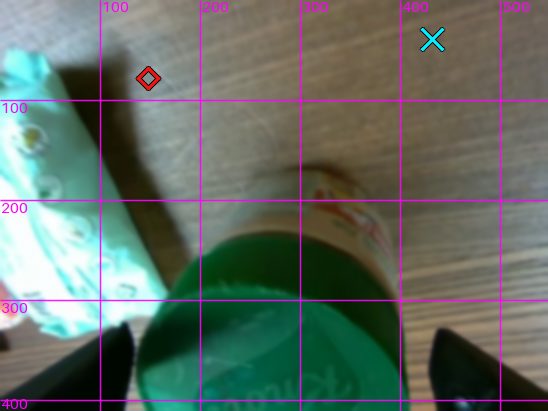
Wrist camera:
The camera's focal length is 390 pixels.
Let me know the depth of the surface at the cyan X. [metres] 0.129 m
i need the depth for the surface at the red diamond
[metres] 0.154 m
